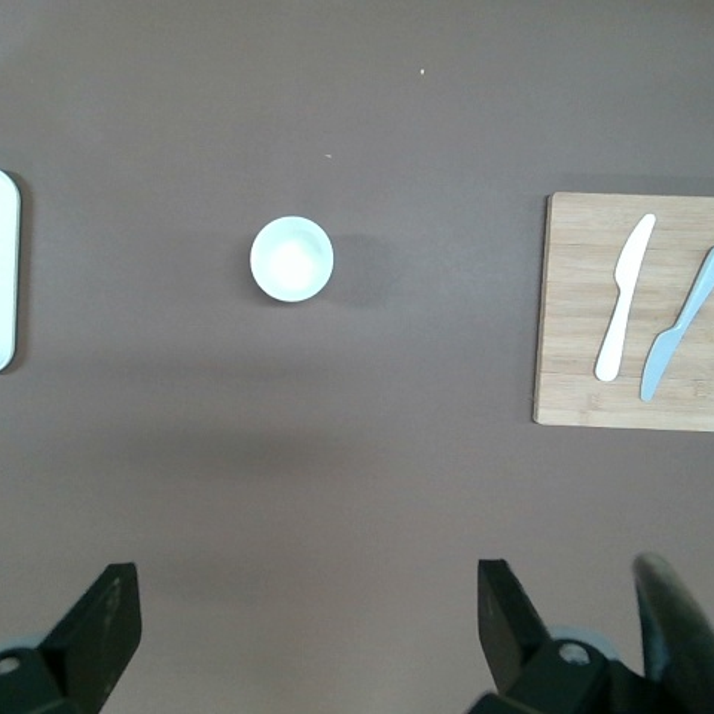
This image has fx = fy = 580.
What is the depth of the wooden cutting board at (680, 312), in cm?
59.7
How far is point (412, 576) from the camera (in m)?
0.635
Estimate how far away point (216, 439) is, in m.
0.627
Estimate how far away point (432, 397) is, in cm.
61.6
